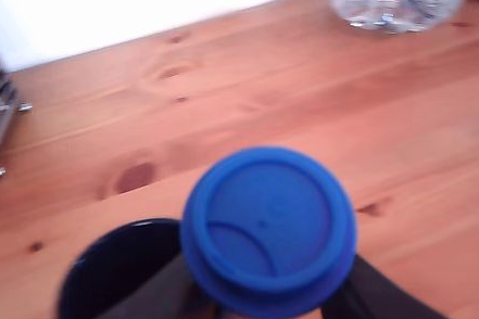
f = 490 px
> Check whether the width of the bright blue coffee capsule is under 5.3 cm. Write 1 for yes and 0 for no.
1
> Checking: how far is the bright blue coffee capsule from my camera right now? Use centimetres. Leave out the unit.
9.6
